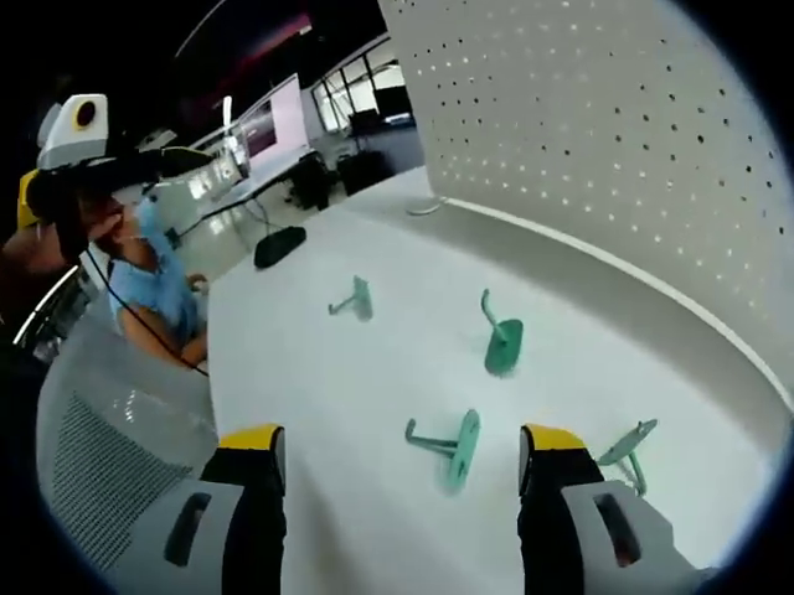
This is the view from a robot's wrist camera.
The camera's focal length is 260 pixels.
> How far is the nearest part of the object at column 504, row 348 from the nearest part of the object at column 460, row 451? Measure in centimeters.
3.7cm
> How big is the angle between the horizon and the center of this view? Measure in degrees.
40 degrees
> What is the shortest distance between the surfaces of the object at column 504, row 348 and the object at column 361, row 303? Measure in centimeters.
10.3cm
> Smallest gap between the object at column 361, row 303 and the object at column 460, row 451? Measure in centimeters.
11.1cm
